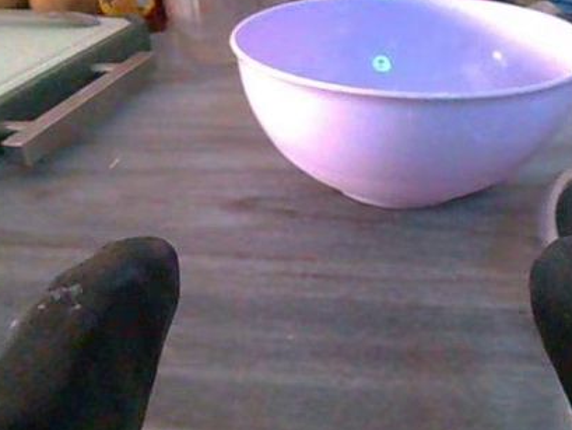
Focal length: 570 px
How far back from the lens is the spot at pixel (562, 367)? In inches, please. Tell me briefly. Maybe 3.3 inches.
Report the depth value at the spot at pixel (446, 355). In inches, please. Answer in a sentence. I'd say 6.4 inches.
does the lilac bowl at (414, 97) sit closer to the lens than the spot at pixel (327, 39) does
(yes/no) yes
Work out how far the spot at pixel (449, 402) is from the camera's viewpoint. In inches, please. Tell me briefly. 5.8 inches from the camera.
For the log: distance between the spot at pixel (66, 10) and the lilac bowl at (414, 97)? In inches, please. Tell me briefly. Somewhere around 15.5 inches.
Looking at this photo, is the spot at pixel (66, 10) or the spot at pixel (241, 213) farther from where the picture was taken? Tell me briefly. The spot at pixel (66, 10), I'd say.
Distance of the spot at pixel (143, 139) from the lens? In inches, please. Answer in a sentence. The spot at pixel (143, 139) sits about 11.6 inches away.
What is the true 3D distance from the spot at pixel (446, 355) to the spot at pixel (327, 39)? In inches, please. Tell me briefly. Around 6.7 inches.
